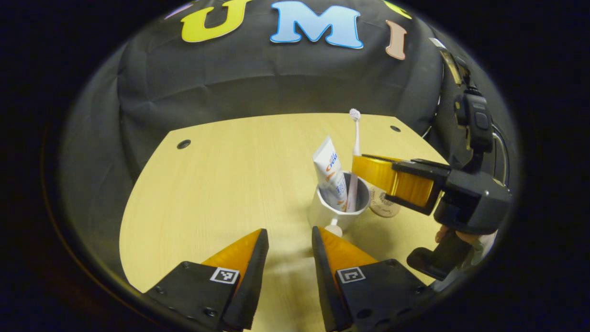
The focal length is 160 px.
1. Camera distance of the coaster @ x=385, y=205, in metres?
0.277 m
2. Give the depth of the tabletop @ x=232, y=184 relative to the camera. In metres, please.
0.314 m
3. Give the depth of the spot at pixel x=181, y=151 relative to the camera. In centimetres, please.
40.0 cm
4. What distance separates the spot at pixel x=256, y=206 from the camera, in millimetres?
274 mm
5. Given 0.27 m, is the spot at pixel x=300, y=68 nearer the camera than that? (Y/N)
N
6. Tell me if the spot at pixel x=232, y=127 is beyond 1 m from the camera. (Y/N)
N
